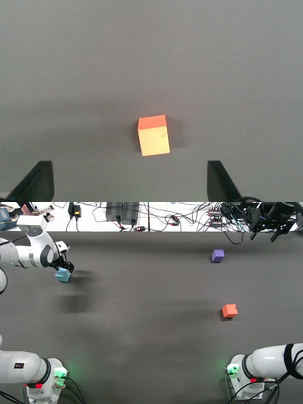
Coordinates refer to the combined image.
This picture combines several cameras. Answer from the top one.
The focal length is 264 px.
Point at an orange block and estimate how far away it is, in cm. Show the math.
Position in the image: (153, 135)
Opposite edges: (150, 116), (155, 154)
Size in pixels = sqrt((155 - 150)^2 + (154 - 116)^2) = 38 px
Real size ≈ 8.5 cm
Depth = focal length * real size / size in pixels = 264 * 8.5 / 38 = 59.1 cm
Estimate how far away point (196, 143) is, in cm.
61.6
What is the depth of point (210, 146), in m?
0.617
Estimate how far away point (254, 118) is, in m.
0.596
